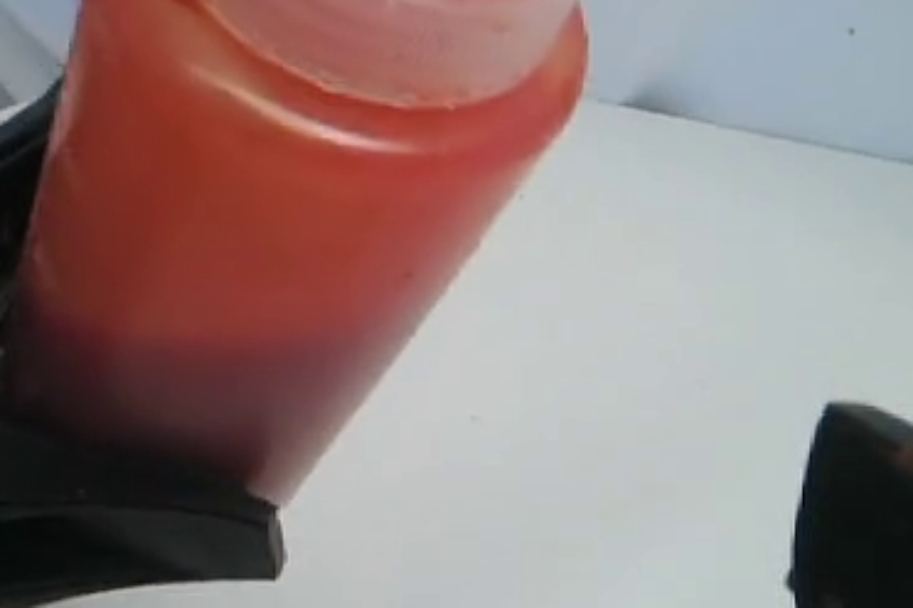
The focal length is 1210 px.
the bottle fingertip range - 5.0 cm
